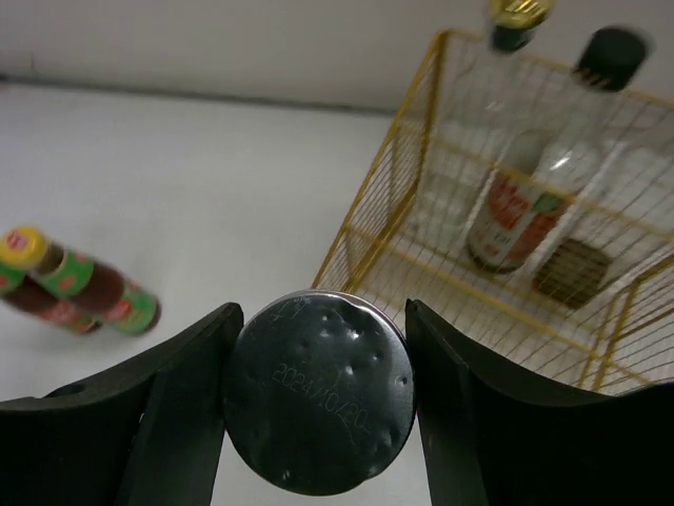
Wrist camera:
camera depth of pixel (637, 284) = 42.3 cm
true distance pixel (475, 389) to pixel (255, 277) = 43.3 cm
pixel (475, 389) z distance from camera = 7.6 cm
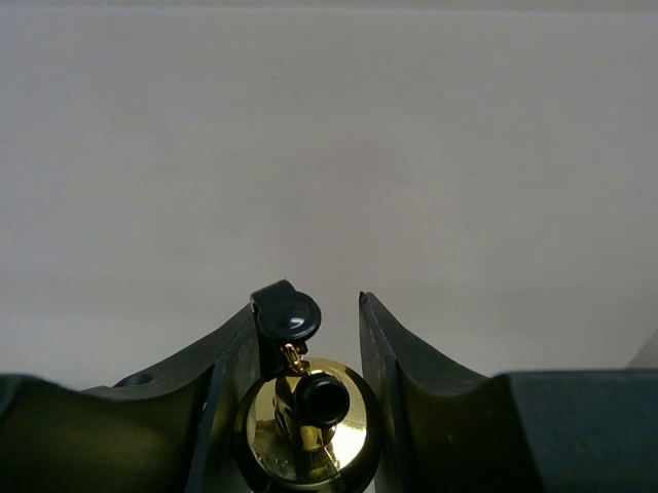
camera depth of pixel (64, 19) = 29.2 cm
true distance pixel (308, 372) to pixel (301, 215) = 29.4 cm
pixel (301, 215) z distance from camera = 38.6 cm
